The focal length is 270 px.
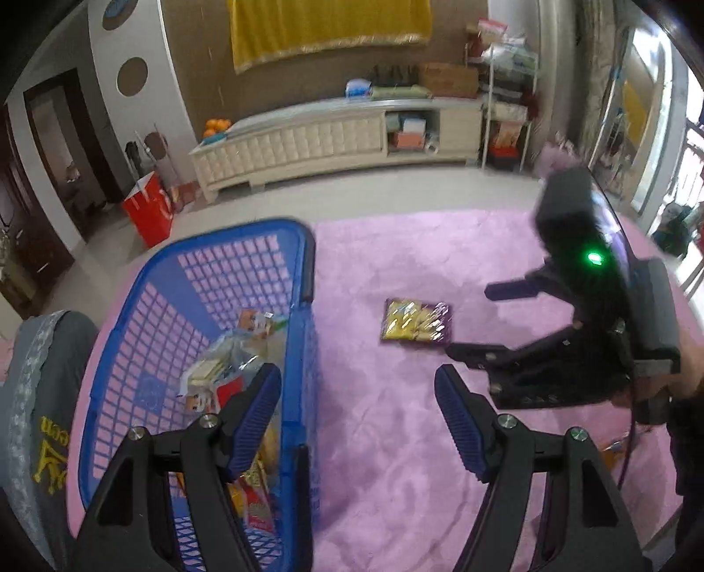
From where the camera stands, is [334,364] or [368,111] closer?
[334,364]

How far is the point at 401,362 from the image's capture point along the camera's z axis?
253 mm

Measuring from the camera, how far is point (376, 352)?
0.26 metres

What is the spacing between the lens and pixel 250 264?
0.764ft

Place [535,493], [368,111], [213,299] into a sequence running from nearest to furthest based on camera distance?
[535,493], [213,299], [368,111]

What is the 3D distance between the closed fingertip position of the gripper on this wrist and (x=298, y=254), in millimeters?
89

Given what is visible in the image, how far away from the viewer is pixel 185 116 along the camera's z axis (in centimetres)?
123.4

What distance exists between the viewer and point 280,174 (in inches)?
54.49

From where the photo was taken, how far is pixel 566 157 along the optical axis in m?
1.08

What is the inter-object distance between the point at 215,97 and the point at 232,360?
6.053ft

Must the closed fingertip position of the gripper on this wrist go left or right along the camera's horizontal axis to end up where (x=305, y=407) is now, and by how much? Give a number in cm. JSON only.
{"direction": "left", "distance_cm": 2.5}

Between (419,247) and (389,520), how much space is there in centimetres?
31.8

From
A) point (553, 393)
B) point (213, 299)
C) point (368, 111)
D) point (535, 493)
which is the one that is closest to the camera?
point (553, 393)

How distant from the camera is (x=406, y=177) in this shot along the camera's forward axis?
1.34 meters

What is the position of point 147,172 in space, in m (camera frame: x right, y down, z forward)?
(-1.480, -0.871, 1.331)

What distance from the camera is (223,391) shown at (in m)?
0.20

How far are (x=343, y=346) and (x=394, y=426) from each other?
0.10 m

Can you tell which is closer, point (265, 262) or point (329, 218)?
point (265, 262)

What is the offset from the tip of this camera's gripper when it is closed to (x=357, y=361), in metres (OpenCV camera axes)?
(0.002, 0.030, 0.128)

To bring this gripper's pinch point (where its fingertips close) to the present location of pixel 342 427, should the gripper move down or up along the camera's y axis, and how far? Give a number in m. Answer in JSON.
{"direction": "down", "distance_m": 0.082}

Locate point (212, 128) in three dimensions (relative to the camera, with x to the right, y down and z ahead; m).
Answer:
(-0.827, -0.964, 1.176)

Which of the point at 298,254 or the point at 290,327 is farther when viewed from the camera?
the point at 298,254

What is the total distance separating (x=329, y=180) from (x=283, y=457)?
1481 millimetres

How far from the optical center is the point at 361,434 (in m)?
0.21

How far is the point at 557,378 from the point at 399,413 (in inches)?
5.81

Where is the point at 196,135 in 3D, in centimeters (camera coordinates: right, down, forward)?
(-111.3, -111.8, 139.8)

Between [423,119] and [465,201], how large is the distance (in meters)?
0.55
